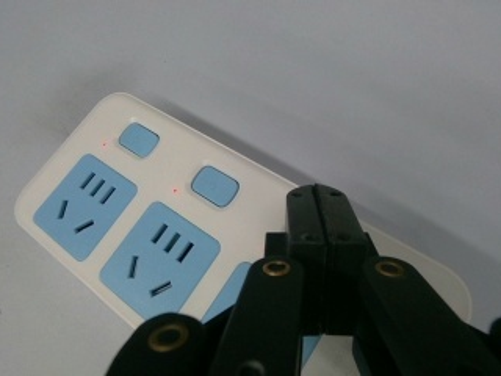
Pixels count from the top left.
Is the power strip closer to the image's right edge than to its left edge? No
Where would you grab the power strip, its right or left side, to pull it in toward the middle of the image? Right
